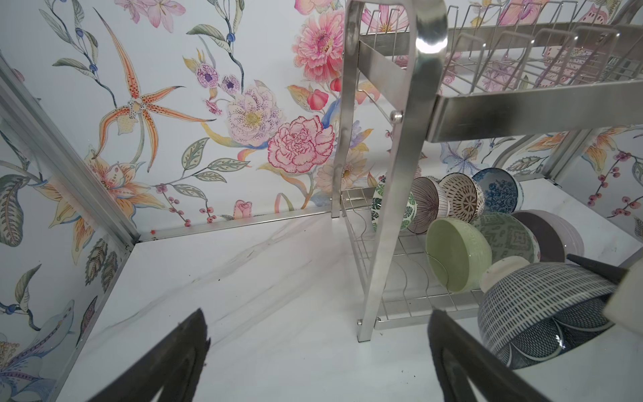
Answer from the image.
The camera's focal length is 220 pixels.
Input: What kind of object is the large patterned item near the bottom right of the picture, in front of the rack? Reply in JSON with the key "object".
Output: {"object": "bowl"}
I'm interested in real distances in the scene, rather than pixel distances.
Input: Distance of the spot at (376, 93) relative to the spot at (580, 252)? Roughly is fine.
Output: The estimated distance from the spot at (376, 93) to the spot at (580, 252) is 42 cm.
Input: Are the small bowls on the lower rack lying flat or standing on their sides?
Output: The small bowls are standing on their sides.
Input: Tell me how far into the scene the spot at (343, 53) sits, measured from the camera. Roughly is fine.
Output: The camera sees the spot at (343, 53) at a depth of 29 cm.
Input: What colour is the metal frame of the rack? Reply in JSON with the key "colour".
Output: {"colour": "silver"}
